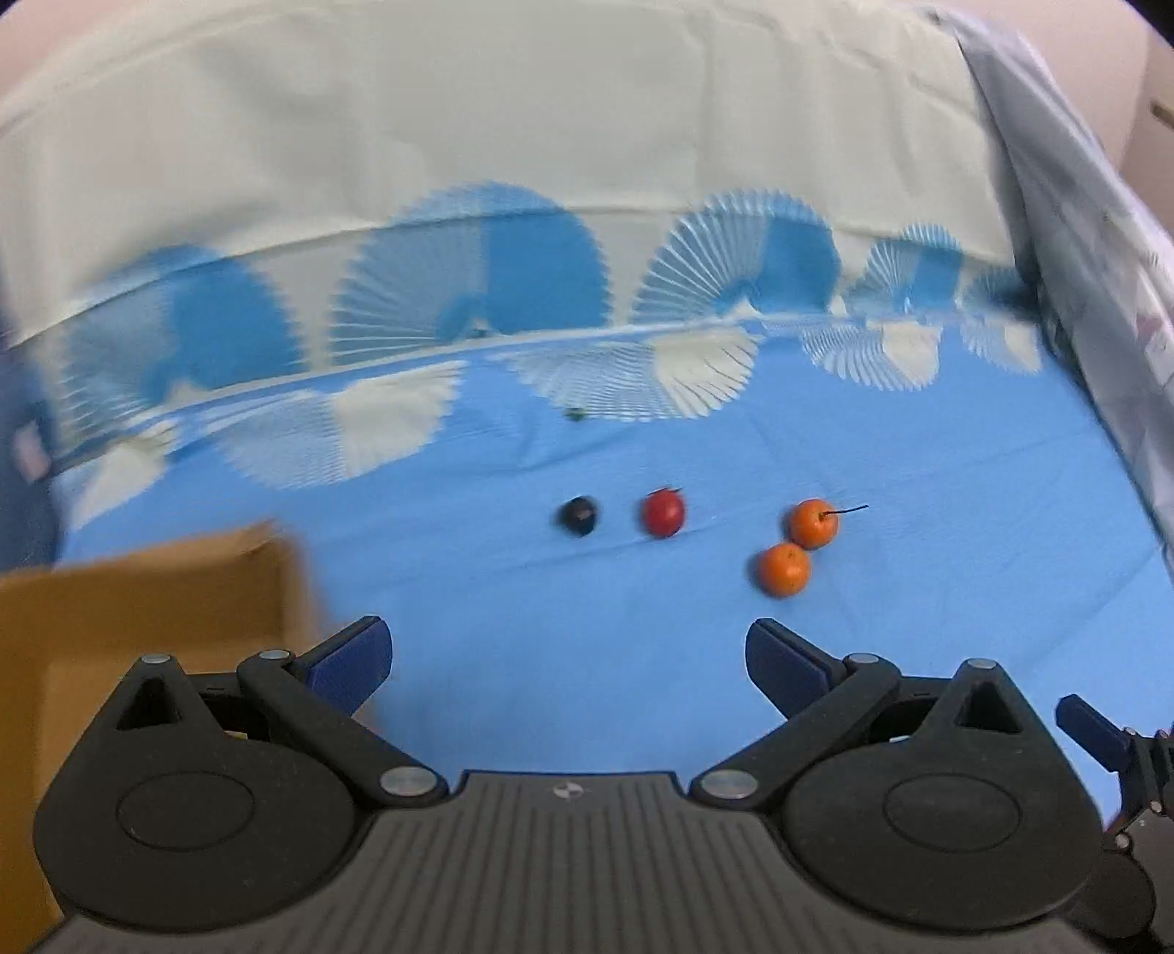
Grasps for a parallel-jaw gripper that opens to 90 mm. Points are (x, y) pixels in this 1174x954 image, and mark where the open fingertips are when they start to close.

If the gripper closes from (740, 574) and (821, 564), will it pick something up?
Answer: Yes

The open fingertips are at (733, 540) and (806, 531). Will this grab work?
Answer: No

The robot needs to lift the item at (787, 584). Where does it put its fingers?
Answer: [[750, 549], [814, 597]]

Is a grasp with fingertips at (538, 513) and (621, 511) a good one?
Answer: Yes

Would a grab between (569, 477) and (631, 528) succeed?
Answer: No

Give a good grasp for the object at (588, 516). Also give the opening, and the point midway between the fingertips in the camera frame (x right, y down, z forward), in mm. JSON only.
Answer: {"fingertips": [[547, 517], [614, 522]], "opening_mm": 48, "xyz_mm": [6, 20, 392]}

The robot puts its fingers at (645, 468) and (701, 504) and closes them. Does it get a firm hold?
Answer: No

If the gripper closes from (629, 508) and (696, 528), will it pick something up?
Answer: Yes

